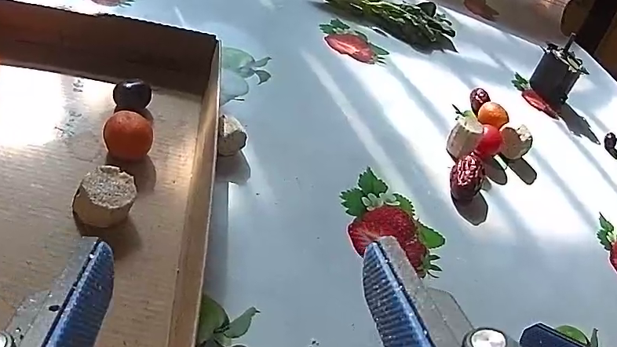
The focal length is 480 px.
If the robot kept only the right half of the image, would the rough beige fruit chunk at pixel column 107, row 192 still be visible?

No

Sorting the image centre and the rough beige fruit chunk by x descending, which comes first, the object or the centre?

The centre

